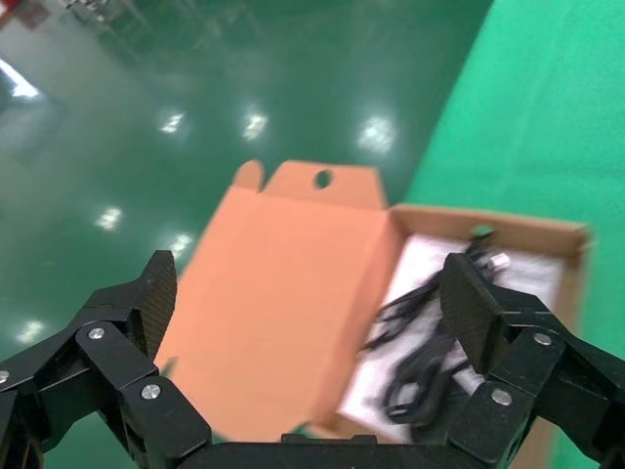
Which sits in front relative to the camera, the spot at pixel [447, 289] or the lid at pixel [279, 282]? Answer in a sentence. Of the two, the spot at pixel [447, 289] and the lid at pixel [279, 282], the one nearest the camera is the spot at pixel [447, 289].
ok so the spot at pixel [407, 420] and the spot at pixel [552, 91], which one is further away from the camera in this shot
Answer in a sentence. Between the spot at pixel [407, 420] and the spot at pixel [552, 91], the object deeper in the scene is the spot at pixel [552, 91].
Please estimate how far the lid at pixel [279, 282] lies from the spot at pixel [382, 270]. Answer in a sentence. A string stretched from the lid at pixel [279, 282] to the spot at pixel [382, 270] would measure 11.9 cm.
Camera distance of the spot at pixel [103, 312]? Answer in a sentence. Seen from the camera, the spot at pixel [103, 312] lies at a depth of 11.3 cm.
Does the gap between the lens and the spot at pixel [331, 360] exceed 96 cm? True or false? false
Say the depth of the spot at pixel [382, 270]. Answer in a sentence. The distance between the lens and the spot at pixel [382, 270] is 46.1 cm.
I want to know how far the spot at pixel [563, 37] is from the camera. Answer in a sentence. The range from the camera to the spot at pixel [563, 37] is 51.0 cm.
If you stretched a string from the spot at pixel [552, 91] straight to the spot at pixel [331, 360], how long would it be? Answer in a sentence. In the real scene, the spot at pixel [552, 91] and the spot at pixel [331, 360] are separated by 37.7 cm, point to point.
